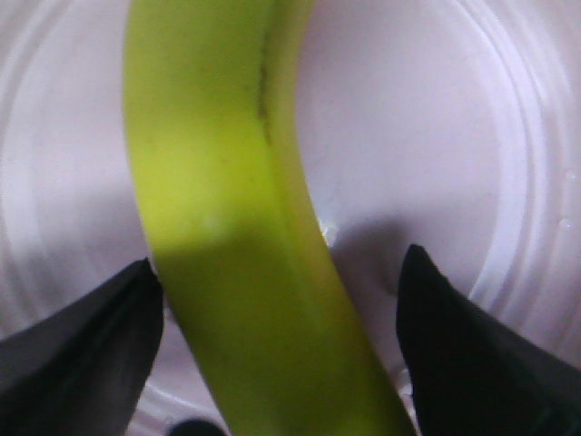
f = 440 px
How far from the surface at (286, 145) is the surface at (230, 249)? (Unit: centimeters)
around 2.6 centimeters
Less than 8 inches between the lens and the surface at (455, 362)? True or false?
true
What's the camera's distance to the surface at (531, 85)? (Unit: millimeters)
around 131 millimeters
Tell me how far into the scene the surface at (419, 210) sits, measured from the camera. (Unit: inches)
around 5.4 inches
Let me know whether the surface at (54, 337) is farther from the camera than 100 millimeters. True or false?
false
